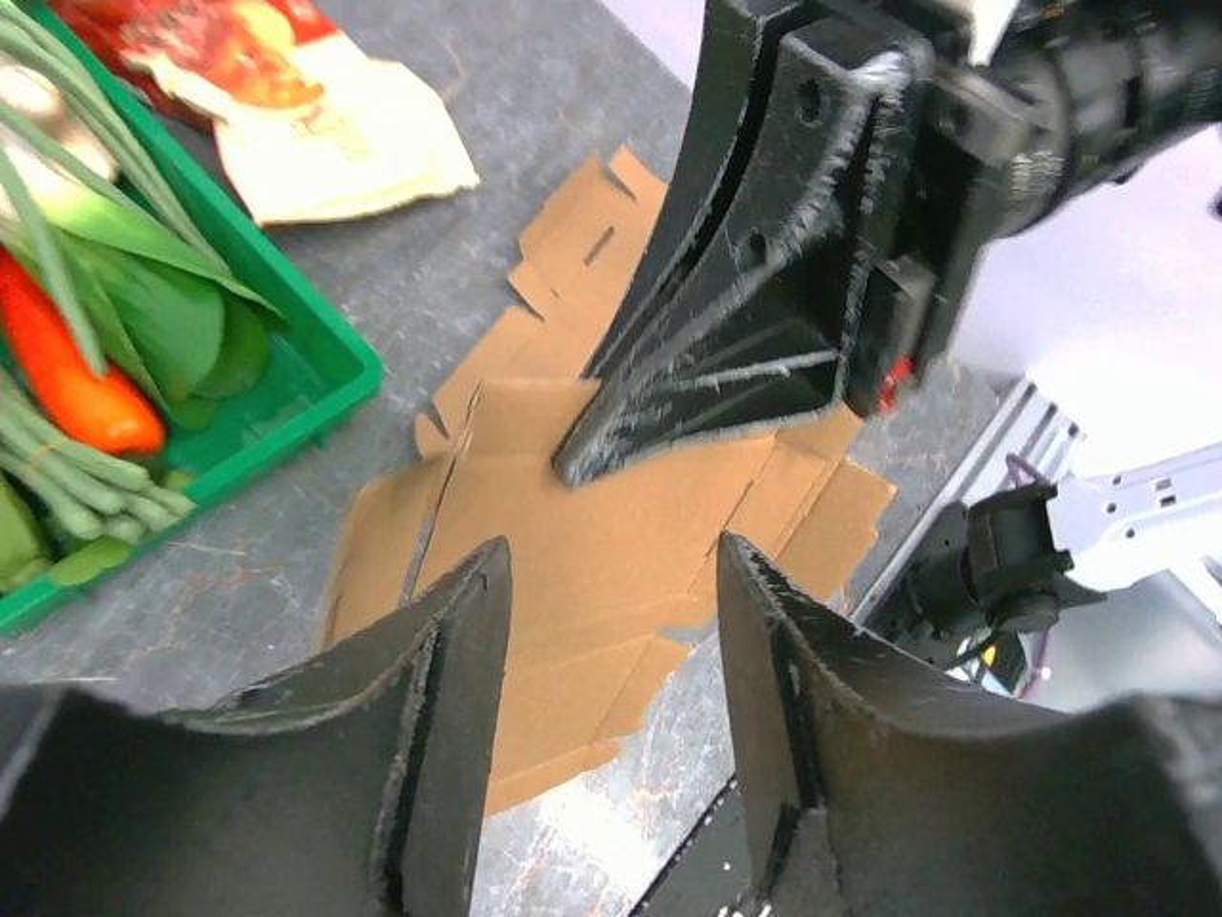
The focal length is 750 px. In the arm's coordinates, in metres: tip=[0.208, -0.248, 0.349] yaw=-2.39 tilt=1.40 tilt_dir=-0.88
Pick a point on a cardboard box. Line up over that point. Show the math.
Cardboard box: pixel (613, 554)
Going straight down, the gripper lands at: (425, 775)
Gap right in the image ≈ 0.030 m
Gap up in the image ≈ 0.041 m
Image right, in the arm's axes = (cos(yaw), sin(yaw)) = (cos(-2.39), sin(-2.39)) = (-0.731, -0.683)
Image up, in the arm's axes = (-sin(yaw), cos(yaw)) = (0.683, -0.731)
Move = gap right * image right + gap up * image up = 0.030 * (-0.731, -0.683) + 0.041 * (0.683, -0.731) = (0.006, -0.050) m
Goal = tip + move = (0.208, -0.248) + (0.006, -0.050) = (0.214, -0.298) m
Length of the move = sqrt(0.006^2 + (-0.050)^2) = 0.050 m
Lined up before the move (within 0.02 m)? 0.050 >= 0.02, so no
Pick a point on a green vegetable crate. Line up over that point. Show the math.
Green vegetable crate: pixel (325, 371)
Going straight down, the gripper lands at: (425, 775)
Gap right in the image ≈ -0.096 m
Gap up in the image ≈ 0.236 m
Image right, in the arm's axes = (cos(yaw), sin(yaw)) = (cos(-2.39), sin(-2.39)) = (-0.731, -0.683)
Image up, in the arm's axes = (-sin(yaw), cos(yaw)) = (0.683, -0.731)
Move = gap right * image right + gap up * image up = -0.096 * (-0.731, -0.683) + 0.236 * (0.683, -0.731) = (0.231, -0.107) m
Goal = tip + move = (0.208, -0.248) + (0.231, -0.107) = (0.439, -0.355) m
Length of the move = sqrt(0.231^2 + (-0.107)^2) = 0.255 m
Lined up before the move (within 0.02 m)? 0.255 >= 0.02, so no
